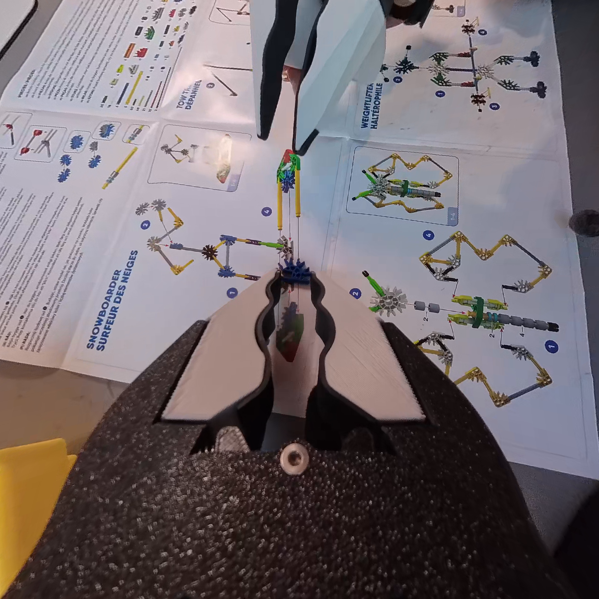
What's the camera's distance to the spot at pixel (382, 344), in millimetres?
86 millimetres.
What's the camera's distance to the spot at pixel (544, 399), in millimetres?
130 millimetres.
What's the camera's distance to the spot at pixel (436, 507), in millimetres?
45 millimetres.
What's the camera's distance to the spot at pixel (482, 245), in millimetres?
154 millimetres.
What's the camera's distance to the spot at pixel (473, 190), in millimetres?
164 millimetres.
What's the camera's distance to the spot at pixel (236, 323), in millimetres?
95 millimetres.
